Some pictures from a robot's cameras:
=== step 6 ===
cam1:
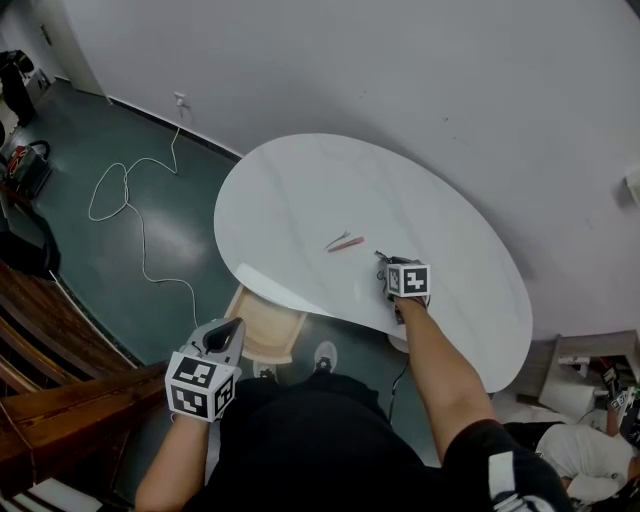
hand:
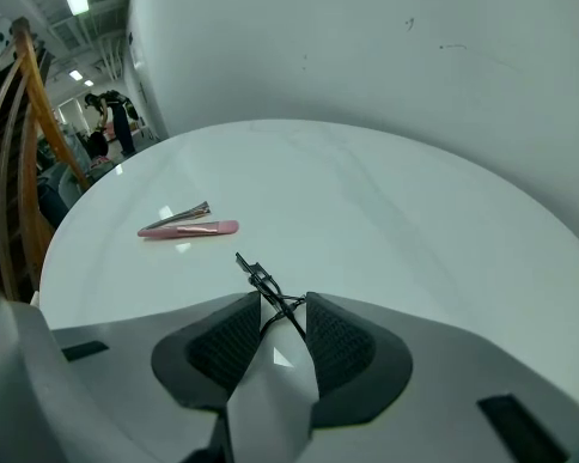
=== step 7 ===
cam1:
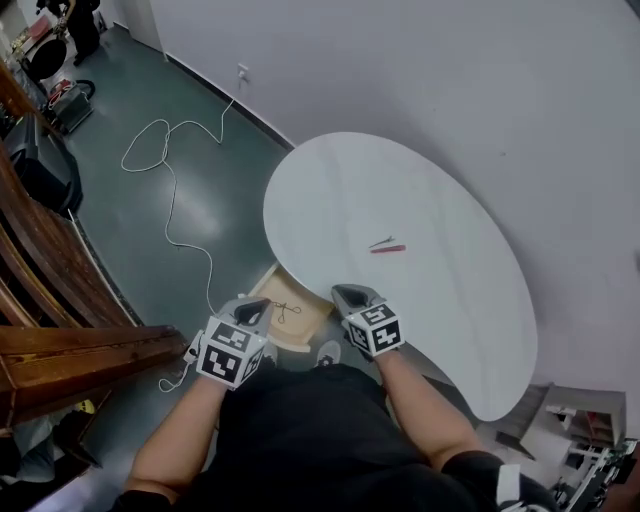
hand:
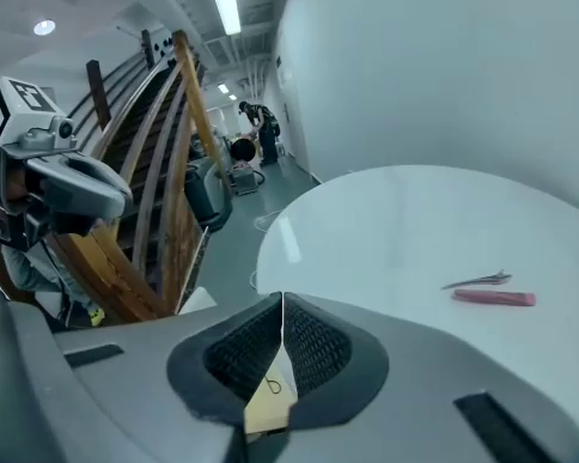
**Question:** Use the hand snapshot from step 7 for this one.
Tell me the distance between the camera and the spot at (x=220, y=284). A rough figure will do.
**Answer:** 126 cm.

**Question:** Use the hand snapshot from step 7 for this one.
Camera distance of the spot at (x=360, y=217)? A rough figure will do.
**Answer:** 30 cm.

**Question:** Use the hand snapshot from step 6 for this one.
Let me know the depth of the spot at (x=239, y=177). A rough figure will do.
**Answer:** 24 cm.

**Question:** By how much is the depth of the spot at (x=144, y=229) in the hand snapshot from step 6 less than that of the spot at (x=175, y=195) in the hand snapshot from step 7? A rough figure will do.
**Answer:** 106 cm.

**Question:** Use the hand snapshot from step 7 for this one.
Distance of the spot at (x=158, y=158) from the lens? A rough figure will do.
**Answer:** 91 cm.

